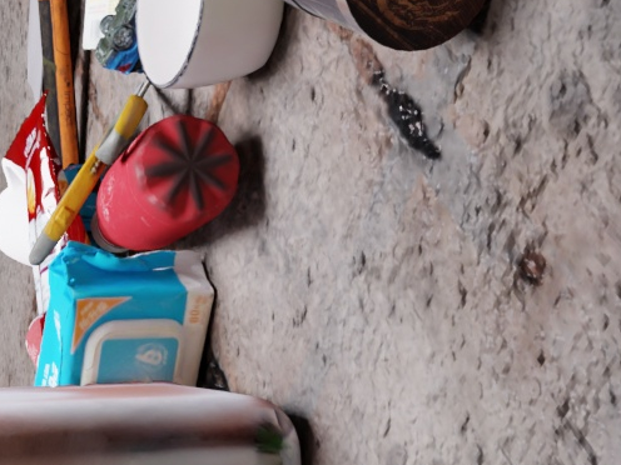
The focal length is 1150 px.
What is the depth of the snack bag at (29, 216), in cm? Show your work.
Edge pixels: (49, 92), (37, 318)
Physical span ≈ 18.8 cm
Apparent span = √((49 - 37)² + (318 - 92)²) = 226 px
Distance = focal length · physical span / apparent span = 1150 · 18.8 / 226 = 95.7 cm
